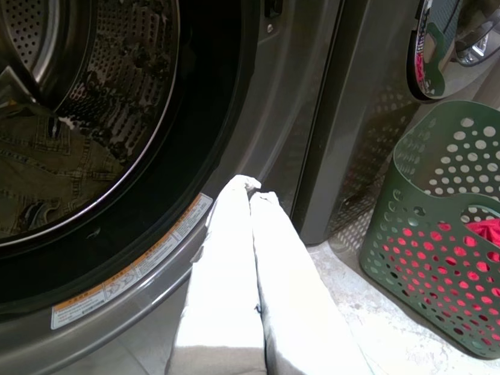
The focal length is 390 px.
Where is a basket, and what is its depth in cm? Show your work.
Location: (473, 172)
Endpoints: (478, 104), (478, 356)
Size in pixels = 356 - 104 = 252 px
Physical size ≈ 45.6 cm
Distance = focal length · physical size / size in pixels = 390 · 45.6 / 252 = 70.6 cm
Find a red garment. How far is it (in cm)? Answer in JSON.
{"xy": [494, 229], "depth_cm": 75.3}
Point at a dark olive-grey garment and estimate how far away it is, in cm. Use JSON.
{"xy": [15, 172], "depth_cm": 55.3}
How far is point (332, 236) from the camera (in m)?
0.891
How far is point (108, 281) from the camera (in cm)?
45.2
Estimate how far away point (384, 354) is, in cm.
72.7
